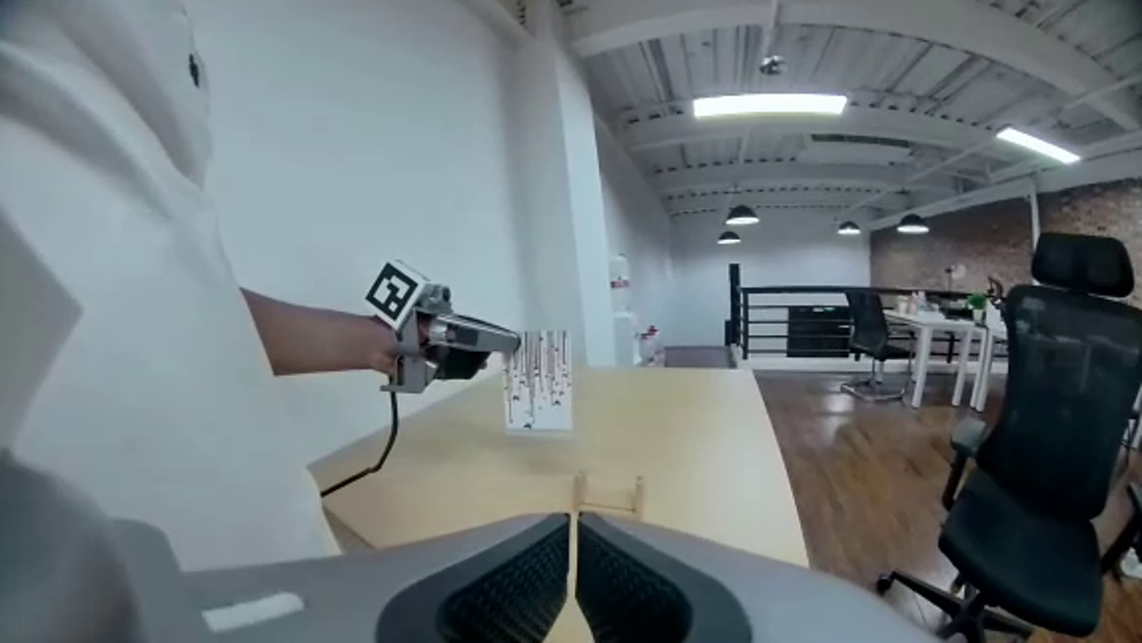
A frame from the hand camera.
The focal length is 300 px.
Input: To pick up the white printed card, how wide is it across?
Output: 8.5 centimetres.
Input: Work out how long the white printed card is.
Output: 13.1 centimetres.
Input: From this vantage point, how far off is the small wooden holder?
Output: 43.1 centimetres.
